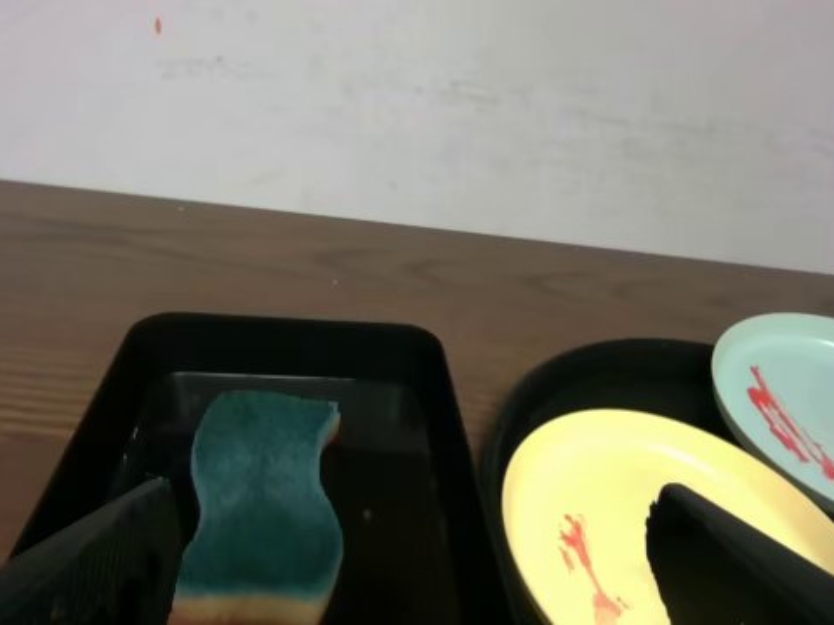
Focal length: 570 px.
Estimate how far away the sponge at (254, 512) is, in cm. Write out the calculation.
Physical span: about 6.0 cm
Endpoints: (201, 505), (337, 523)
Span in pixels = sqrt((337 - 201)^2 + (523 - 505)^2) = 137 px
Distance = focal length * physical span / span in pixels = 570 * 6.0 / 137 = 25.0 cm
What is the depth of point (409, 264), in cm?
53.2
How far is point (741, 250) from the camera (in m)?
0.65
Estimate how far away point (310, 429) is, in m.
0.29
